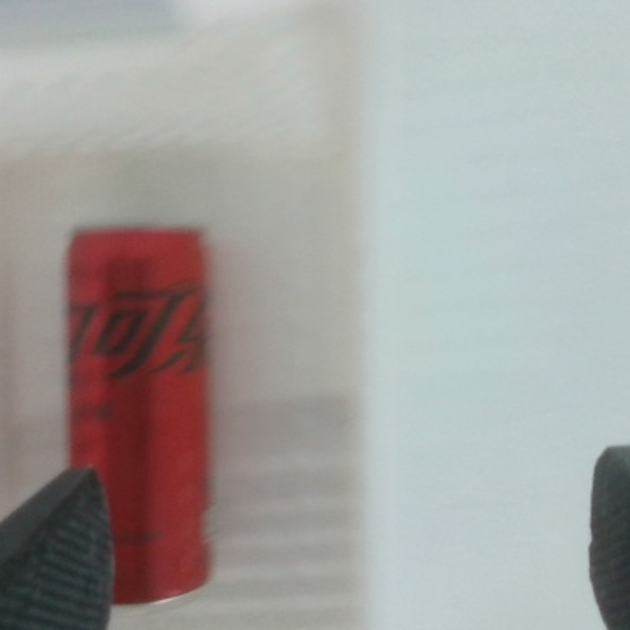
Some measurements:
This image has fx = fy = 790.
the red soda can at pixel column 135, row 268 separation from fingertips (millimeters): 180
